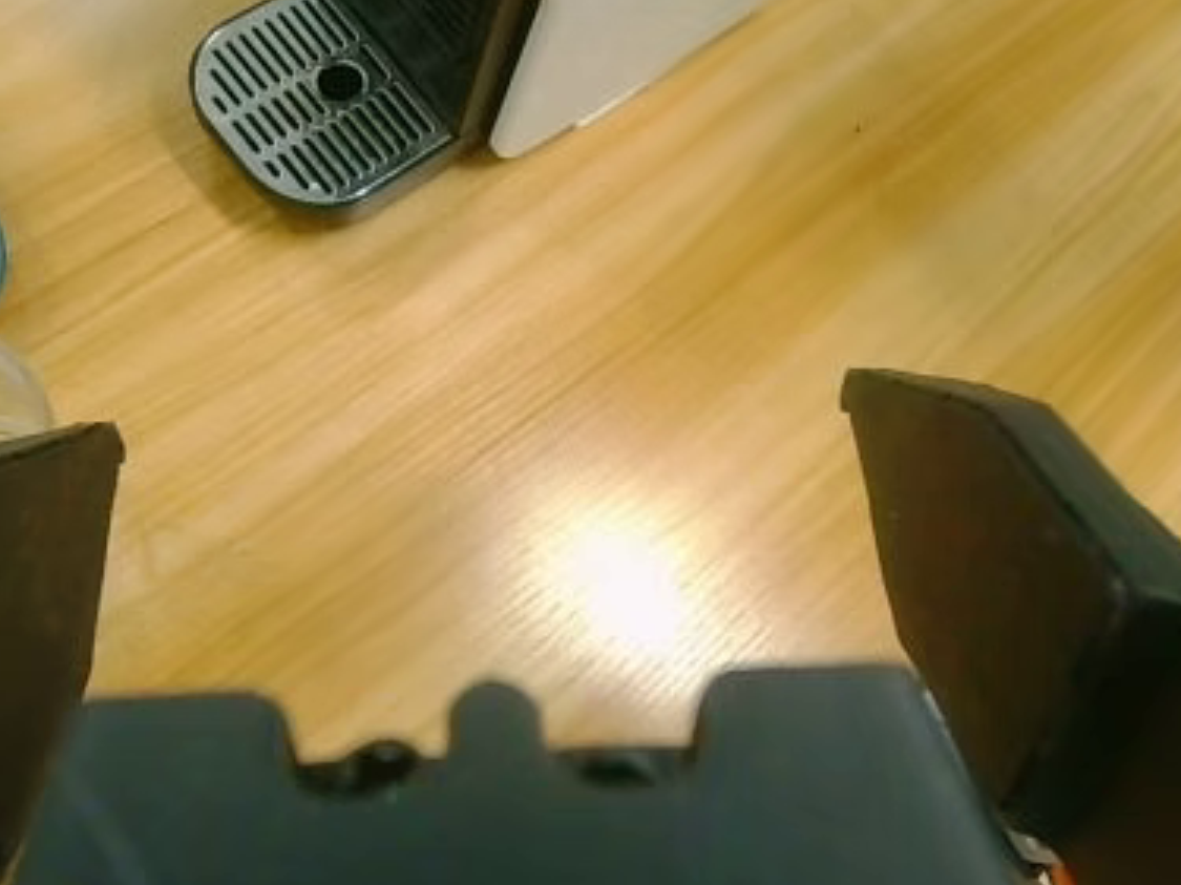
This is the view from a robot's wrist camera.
To fit around the drip tray at (303,96), the fingers should spread 82 mm.
